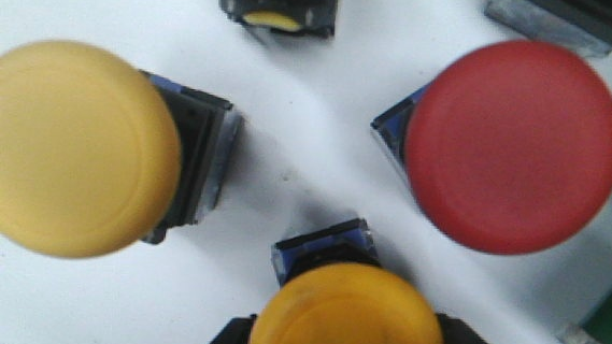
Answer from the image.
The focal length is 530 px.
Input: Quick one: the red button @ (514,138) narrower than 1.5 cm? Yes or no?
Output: No.
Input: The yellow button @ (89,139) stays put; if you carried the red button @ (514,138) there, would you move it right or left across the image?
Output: Left.
